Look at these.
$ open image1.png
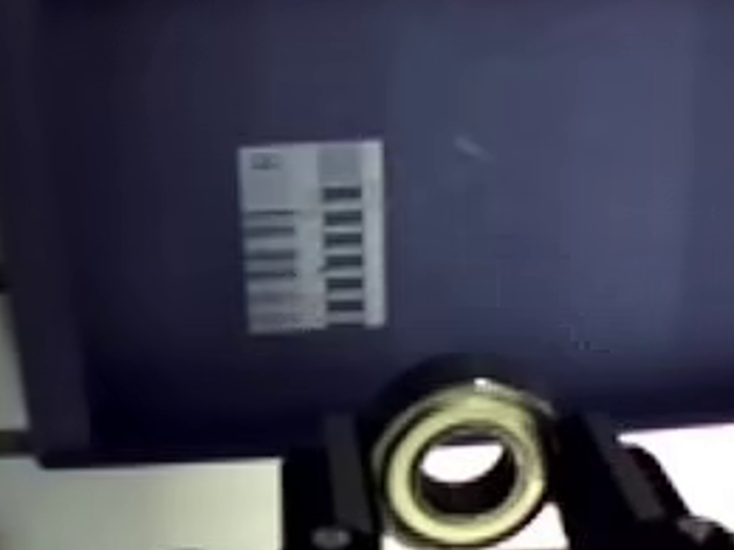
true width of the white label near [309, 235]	3.7 centimetres
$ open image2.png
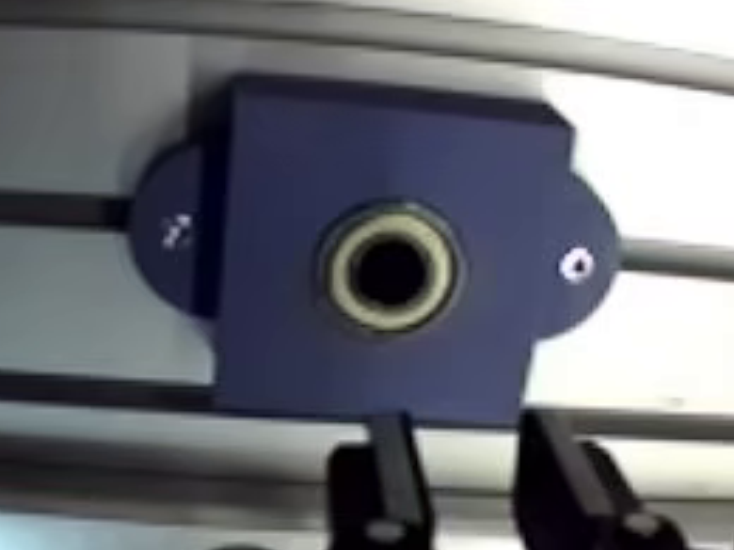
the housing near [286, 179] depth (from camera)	23.2 centimetres
